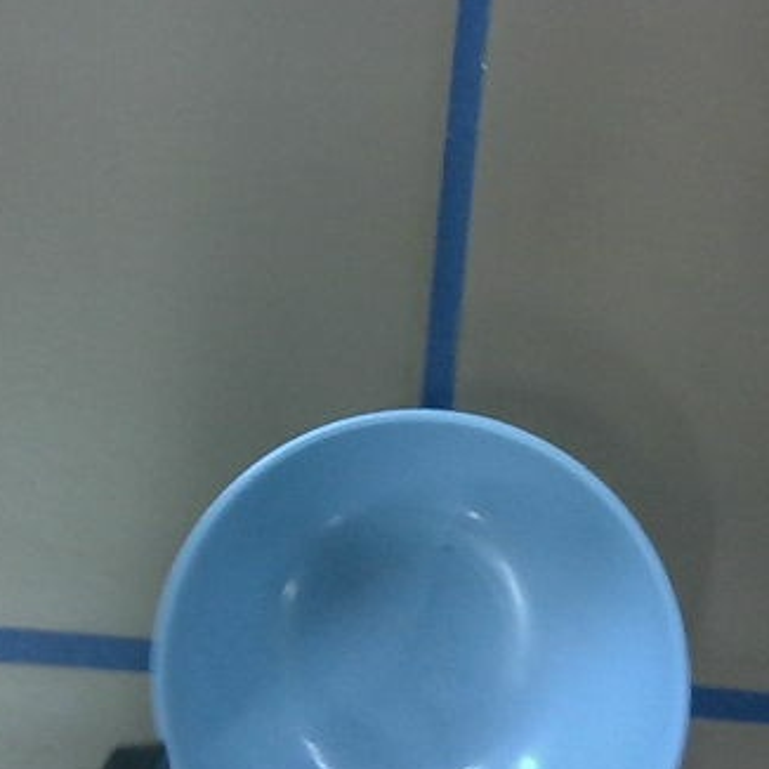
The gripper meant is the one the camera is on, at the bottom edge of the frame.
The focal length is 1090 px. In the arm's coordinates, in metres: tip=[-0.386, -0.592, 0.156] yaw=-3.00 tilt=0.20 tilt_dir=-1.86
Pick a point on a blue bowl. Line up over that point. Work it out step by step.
Blue bowl: at (423, 645)
Going straight down, the gripper lands at: (407, 605)
Error right in the picture ≈ 0.004 m
Error up in the picture ≈ -0.012 m
Picture right, in the arm's axes = (cos(yaw), sin(yaw)) = (cos(-3.00), sin(-3.00)) = (-0.990, -0.141)
Picture up, in the arm's axes = (-sin(yaw), cos(yaw)) = (0.141, -0.990)
Move = error right * picture right + error up * picture up = 0.004 * (-0.990, -0.141) + (-0.012) * (0.141, -0.990) = (-0.006, 0.011) m
Goal = tip + move = (-0.386, -0.592) + (-0.006, 0.011) = (-0.392, -0.581) m
Length of the move = sqrt((-0.006)^2 + 0.011^2) = 0.013 m
Already lined up (within 0.02 m)? 0.013 < 0.02, so yes
